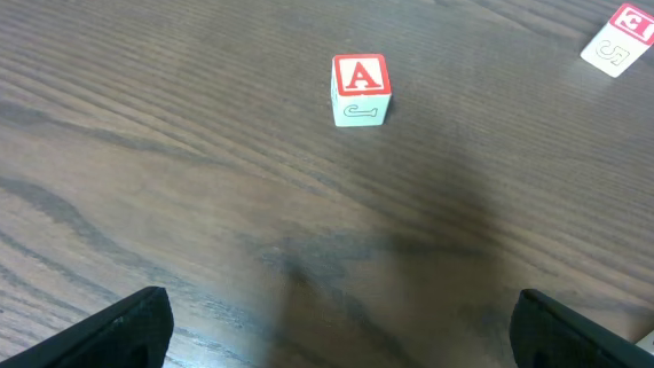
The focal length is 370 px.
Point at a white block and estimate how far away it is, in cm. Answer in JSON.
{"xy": [629, 33], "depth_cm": 23.8}
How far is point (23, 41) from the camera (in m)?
0.238
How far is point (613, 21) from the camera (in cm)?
24.2
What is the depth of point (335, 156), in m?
0.218
